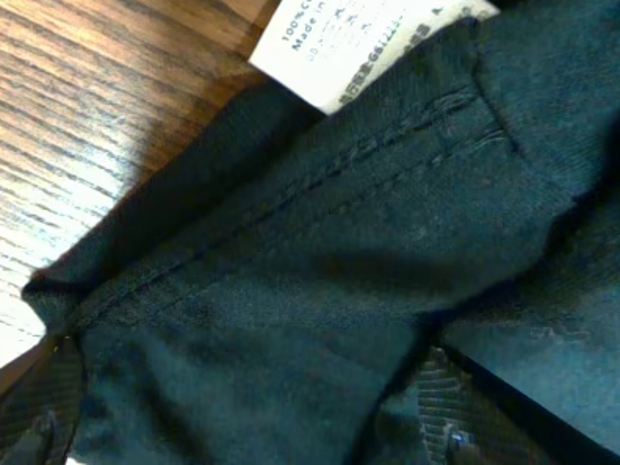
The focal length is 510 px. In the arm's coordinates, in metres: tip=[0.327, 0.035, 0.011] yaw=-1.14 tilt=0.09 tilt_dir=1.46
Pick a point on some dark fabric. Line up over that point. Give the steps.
Dark fabric: at (254, 293)
Spot straight below the gripper: (255, 315)
Offset right in the picture ≈ -0.001 m
Offset up in the picture ≈ 0.006 m
Picture right, in the arm's axes = (cos(yaw), sin(yaw)) = (cos(-1.14), sin(-1.14)) = (0.418, -0.909)
Picture up, in the arm's axes = (-sin(yaw), cos(yaw)) = (0.909, 0.418)
Move = offset right × picture right + offset up × picture up = -0.001 × (0.418, -0.909) + 0.006 × (0.909, 0.418) = (0.005, 0.003) m
Target = tip + move = (0.327, 0.035) + (0.005, 0.003) = (0.332, 0.038) m
Length of the move = √(0.005² + 0.003²) = 0.006 m
Lined up before the move (within 0.02 m)? 0.006 < 0.02, so yes
